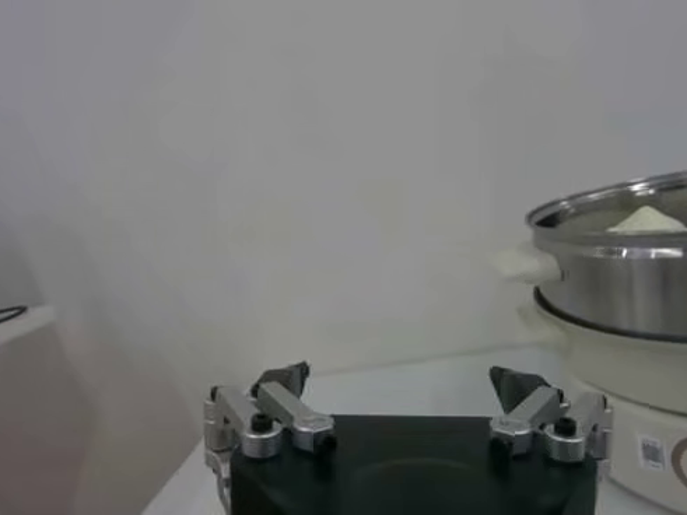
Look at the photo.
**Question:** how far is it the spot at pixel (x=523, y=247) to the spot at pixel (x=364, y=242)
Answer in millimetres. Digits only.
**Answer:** 310

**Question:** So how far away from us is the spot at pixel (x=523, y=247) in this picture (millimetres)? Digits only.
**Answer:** 383

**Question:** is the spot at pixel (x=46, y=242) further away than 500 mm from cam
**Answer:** Yes

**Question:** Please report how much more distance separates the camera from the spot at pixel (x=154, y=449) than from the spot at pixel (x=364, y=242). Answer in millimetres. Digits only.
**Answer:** 174

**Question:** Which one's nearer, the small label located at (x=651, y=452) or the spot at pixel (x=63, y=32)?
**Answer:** small label located at (x=651, y=452)

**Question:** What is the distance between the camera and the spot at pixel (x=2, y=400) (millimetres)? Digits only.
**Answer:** 880

